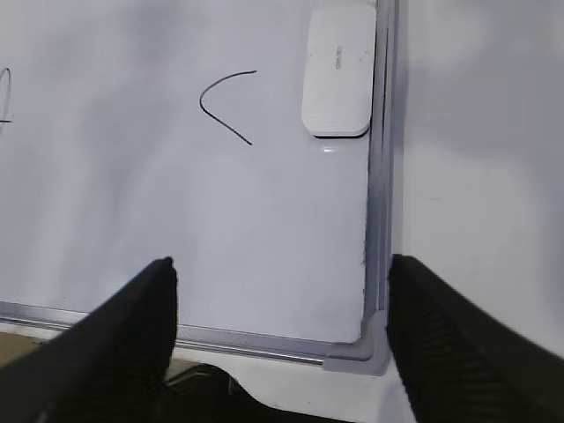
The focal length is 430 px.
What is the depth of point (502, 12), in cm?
42.5
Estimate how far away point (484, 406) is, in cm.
6.9
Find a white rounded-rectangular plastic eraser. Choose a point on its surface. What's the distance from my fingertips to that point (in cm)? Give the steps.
Where the fingertips would meet: pixel (279, 286), depth ≈ 12.1 cm
White rounded-rectangular plastic eraser: pixel (341, 43), depth ≈ 40.5 cm
Ahead = object depth - fingertip depth = 40.5 - 12.1 = 28.4 cm
Right of the fingertips ≈ 5.5 cm
Down from the fingertips ≈ -16.7 cm
Straight-line distance = √(ahead² + right² + down²) = √(28.4² + 5.5² + (-16.7)²) = 33.4 cm
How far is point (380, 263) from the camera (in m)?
0.37
